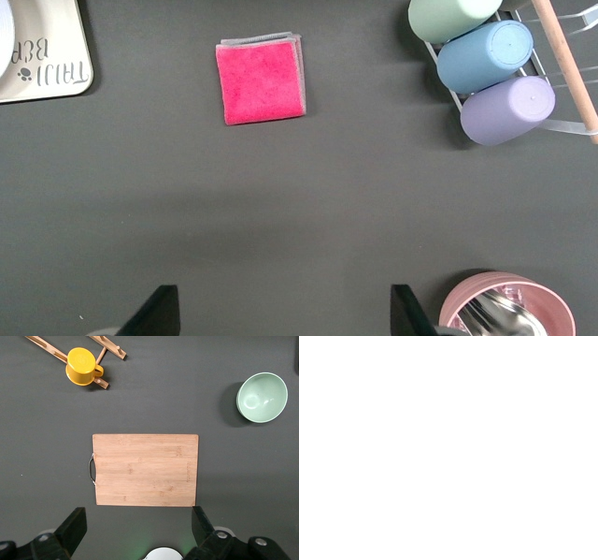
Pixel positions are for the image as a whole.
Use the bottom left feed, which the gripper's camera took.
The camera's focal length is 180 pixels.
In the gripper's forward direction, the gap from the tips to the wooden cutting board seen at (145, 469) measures 41.7 cm.
